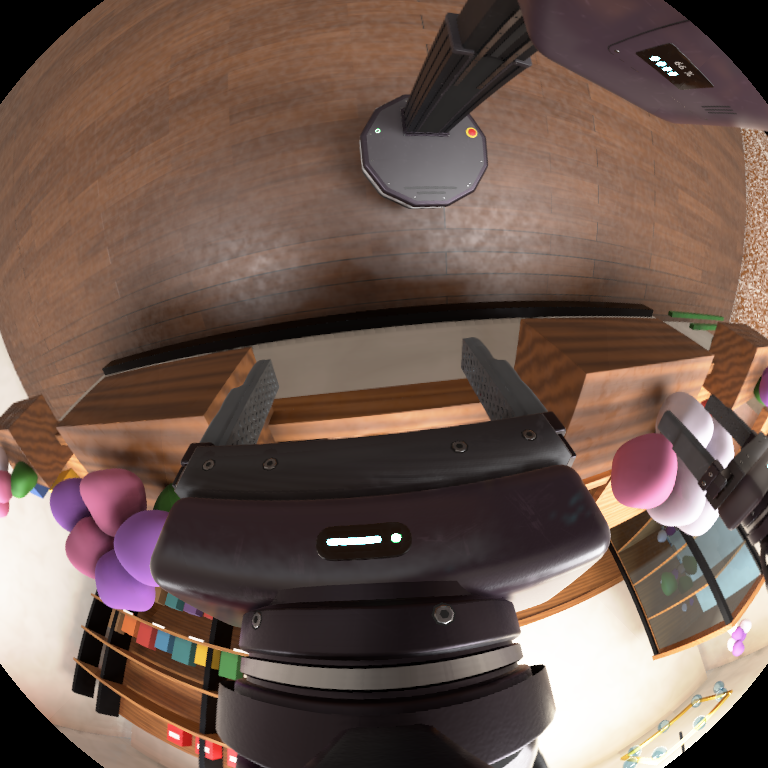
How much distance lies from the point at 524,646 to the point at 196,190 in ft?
16.603

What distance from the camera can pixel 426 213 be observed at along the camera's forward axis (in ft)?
3.936

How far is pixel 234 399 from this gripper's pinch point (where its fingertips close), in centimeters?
7.6

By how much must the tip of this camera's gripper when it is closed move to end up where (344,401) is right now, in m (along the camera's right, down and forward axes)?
(-0.081, 0.052, 0.486)

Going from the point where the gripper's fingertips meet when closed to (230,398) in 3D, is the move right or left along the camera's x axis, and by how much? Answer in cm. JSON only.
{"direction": "left", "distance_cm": 6.4}

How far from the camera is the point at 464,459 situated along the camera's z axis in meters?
0.067

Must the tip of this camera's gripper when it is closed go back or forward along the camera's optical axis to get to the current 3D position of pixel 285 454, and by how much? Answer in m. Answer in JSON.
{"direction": "back", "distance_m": 0.089}

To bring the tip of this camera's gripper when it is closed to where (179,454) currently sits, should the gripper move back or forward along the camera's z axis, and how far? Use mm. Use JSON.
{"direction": "forward", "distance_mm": 210}

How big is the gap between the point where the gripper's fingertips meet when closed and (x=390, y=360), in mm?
934

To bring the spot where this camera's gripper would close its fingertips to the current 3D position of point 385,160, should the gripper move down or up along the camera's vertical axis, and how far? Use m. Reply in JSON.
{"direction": "up", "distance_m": 0.836}

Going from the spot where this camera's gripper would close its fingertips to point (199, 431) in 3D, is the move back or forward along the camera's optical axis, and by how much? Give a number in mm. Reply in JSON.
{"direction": "forward", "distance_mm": 186}

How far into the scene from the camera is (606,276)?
54.14 inches

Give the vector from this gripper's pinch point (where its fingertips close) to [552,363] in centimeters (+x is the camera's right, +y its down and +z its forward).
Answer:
(29.8, -2.3, 26.8)

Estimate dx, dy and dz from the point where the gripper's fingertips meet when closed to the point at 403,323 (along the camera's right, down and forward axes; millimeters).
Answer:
(105, -284, 1217)

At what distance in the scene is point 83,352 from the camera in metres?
1.356

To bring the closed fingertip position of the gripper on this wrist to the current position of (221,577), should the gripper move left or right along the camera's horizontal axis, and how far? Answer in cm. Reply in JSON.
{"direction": "left", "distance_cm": 2.3}

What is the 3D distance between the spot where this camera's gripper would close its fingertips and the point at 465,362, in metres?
0.056

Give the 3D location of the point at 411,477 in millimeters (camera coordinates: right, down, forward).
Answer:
(6, 22, 65)

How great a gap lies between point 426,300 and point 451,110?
37.98 inches

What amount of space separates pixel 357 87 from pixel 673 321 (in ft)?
9.526
